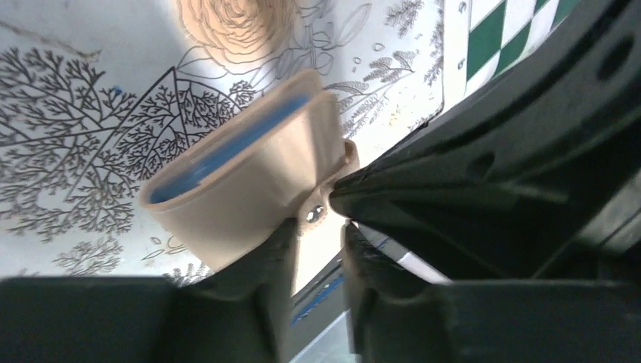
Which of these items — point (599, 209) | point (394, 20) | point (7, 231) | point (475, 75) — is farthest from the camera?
point (475, 75)

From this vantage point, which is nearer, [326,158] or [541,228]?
[541,228]

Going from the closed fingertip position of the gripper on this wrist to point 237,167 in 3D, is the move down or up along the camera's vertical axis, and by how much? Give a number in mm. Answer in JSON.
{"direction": "up", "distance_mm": 24}

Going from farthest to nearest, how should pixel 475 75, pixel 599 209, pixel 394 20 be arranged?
pixel 475 75
pixel 394 20
pixel 599 209

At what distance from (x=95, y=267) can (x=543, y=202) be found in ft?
0.458

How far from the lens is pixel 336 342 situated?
327 mm

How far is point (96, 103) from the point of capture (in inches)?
3.38

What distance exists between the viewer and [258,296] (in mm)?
76

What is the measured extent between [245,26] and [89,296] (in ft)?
0.301

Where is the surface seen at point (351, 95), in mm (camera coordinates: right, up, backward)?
(13, 41, -150)

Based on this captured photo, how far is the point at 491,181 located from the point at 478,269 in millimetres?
47

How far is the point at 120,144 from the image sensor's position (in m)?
0.095

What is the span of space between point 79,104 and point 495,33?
22.5cm

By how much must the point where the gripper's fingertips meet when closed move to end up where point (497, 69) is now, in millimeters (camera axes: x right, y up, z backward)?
(132, 104, -88)

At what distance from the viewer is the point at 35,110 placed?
0.078 m

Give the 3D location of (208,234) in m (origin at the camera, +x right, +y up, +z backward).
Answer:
(-0.040, -0.018, -0.115)

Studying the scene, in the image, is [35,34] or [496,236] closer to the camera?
[35,34]

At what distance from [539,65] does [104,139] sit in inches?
4.60

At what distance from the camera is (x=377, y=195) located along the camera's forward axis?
0.398 feet

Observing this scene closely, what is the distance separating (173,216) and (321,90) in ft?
0.240

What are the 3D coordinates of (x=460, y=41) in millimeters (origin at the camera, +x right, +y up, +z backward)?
(79, 82, -184)

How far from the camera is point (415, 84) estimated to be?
180 mm

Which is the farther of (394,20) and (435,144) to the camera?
(394,20)

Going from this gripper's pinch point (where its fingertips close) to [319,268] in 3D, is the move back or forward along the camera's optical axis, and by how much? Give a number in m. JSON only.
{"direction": "forward", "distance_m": 0.036}

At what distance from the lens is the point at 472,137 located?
94mm

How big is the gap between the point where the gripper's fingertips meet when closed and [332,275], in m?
0.097

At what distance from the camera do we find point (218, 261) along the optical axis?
0.416 feet
